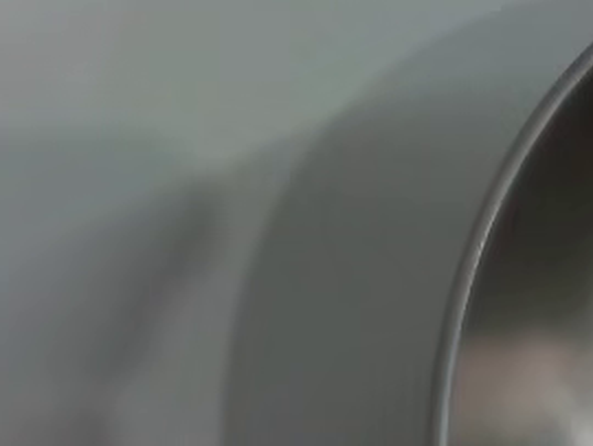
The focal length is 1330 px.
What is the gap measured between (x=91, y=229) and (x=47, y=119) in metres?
0.029

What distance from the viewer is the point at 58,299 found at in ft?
0.944

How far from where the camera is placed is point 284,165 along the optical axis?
0.306 metres

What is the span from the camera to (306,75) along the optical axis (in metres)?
0.314

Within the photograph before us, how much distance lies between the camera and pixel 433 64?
0.319m

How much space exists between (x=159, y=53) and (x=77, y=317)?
0.067 m

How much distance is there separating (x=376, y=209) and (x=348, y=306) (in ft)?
0.078

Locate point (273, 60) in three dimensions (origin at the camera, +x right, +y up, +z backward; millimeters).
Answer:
(-5, 38, -315)

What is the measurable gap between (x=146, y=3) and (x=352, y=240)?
76 mm

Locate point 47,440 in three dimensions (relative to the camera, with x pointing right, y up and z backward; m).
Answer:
(-0.051, -0.045, -0.277)

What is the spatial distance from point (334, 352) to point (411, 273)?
0.025 metres

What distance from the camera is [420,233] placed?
30.4cm

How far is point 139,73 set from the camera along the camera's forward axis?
1.016ft

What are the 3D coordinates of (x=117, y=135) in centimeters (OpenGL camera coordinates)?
(-4.1, 2.0, -30.3)

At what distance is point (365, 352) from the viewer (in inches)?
11.52

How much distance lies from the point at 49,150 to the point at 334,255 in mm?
68

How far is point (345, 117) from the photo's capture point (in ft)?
1.022

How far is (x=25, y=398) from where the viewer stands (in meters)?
0.279
